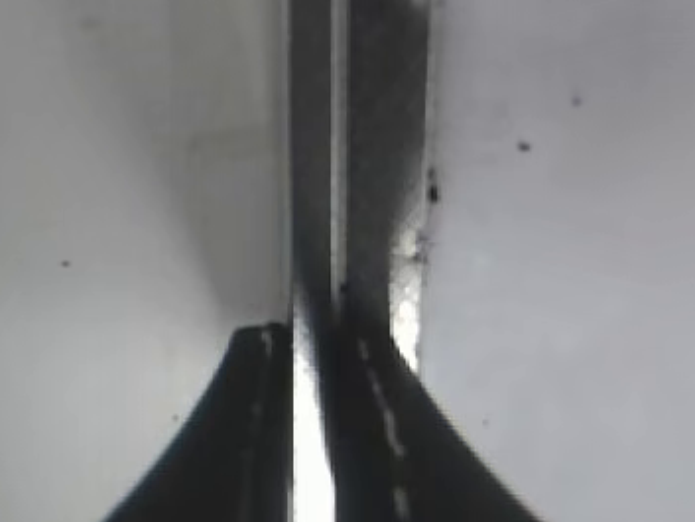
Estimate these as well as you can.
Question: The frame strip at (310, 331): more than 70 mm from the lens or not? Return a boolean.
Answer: True

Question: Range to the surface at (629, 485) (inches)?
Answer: Approx. 5.7 in.

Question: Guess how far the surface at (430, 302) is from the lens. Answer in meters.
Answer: Approx. 0.127 m.

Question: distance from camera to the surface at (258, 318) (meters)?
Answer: Approx. 0.129 m.

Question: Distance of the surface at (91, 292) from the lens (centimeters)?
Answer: Approx. 12.5 cm.

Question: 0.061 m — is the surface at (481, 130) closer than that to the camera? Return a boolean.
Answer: False

